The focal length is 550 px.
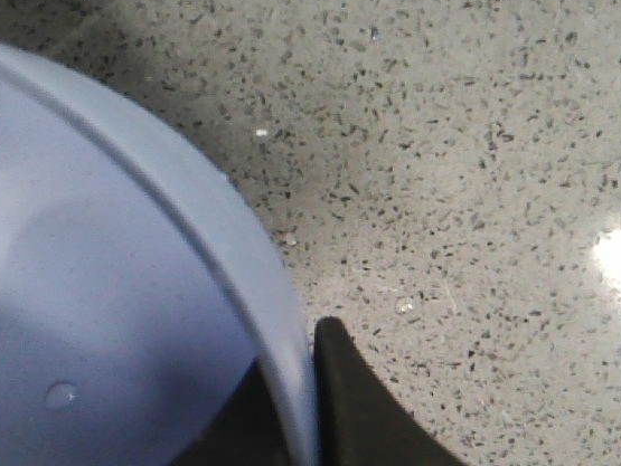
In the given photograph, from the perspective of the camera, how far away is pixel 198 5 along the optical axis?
16.6 centimetres

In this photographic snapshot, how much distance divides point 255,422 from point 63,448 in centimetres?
11.1

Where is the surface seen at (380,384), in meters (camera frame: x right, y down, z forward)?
(0.011, 0.024, 0.088)

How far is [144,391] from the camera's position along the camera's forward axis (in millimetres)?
157

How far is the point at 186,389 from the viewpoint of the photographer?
5.96 inches

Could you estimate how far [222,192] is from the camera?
0.379 feet

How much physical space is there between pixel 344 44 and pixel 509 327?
0.103m

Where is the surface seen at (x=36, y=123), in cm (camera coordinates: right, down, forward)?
(-7.3, -2.9, 14.5)

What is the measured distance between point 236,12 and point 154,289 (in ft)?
0.284

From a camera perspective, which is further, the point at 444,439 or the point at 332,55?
the point at 444,439

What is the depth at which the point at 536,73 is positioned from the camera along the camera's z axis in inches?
6.30

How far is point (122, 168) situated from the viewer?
0.086m

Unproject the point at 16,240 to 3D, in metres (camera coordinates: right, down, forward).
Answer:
(-0.089, 0.002, 0.168)

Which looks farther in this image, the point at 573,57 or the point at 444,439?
the point at 444,439

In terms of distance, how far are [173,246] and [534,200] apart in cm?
10.8

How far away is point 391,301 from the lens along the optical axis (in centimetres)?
17.8

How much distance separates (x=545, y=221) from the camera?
0.168 metres

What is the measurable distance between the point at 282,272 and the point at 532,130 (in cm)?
9.4

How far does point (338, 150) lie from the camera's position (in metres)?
0.171

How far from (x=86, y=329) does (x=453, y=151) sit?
12.3 centimetres
